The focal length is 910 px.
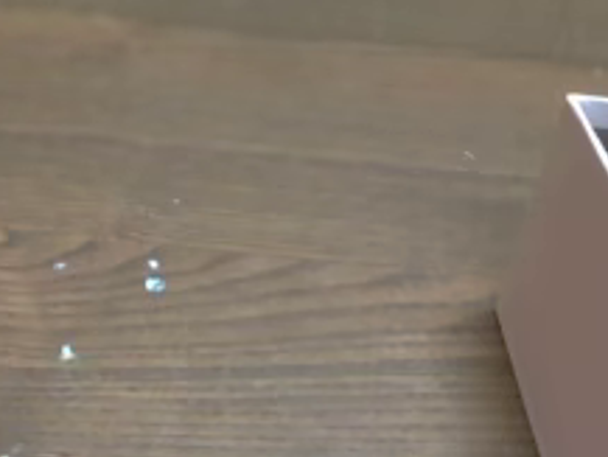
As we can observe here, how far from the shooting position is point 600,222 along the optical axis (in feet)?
1.001

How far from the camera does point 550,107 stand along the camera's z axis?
57.5 cm

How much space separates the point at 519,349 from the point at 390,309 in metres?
0.053

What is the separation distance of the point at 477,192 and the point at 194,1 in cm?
24.0

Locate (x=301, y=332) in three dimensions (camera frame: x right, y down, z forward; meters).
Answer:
(-0.003, 0.040, 0.370)

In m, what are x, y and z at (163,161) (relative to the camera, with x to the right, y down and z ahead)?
(-0.073, -0.035, 0.460)

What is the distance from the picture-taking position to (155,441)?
1.026 ft

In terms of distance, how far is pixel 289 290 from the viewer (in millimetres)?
390

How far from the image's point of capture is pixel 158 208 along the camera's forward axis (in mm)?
424

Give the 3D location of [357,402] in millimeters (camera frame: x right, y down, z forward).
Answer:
(18, 63, 345)

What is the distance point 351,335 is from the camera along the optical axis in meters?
0.373

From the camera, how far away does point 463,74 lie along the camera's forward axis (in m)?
0.600

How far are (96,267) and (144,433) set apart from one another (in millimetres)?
92

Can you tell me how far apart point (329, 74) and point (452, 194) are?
13.8 cm

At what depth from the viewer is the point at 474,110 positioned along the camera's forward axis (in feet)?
1.824

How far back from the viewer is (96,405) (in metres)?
0.321

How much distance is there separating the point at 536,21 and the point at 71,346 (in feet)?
1.363
